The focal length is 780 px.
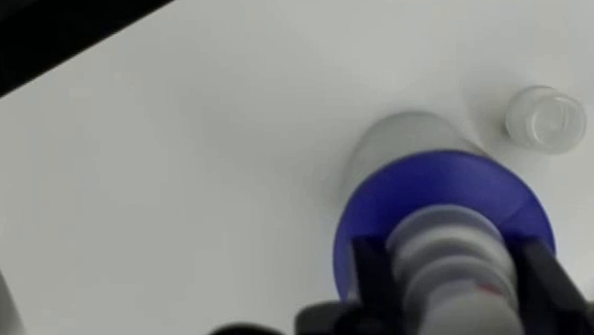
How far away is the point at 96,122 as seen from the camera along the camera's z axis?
0.32 meters

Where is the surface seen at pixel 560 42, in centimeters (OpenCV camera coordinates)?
(10.0, -4.7, 29.8)

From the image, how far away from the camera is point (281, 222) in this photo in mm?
318

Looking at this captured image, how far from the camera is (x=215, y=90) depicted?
313 millimetres

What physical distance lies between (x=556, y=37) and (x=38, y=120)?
20.8cm

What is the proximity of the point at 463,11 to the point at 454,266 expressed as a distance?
17.6 centimetres

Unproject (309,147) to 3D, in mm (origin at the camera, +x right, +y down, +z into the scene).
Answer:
(5, -8, 313)

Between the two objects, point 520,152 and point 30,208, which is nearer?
point 520,152

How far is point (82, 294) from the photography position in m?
0.33

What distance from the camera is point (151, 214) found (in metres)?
0.32

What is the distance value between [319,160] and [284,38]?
0.163ft

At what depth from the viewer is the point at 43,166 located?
12.78 inches

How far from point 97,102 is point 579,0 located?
192mm

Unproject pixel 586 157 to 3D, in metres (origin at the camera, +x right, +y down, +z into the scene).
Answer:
(0.112, -0.004, 0.303)

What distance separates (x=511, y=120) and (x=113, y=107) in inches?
6.20

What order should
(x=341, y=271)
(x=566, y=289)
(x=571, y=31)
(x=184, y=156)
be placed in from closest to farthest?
(x=566, y=289)
(x=341, y=271)
(x=571, y=31)
(x=184, y=156)

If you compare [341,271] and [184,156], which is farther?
[184,156]

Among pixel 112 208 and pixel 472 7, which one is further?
pixel 112 208

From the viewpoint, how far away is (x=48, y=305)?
1.094ft

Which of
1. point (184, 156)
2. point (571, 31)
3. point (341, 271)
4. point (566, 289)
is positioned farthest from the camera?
point (184, 156)

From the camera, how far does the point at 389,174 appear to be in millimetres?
173

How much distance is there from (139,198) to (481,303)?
0.21 meters

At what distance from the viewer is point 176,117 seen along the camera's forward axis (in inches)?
12.45
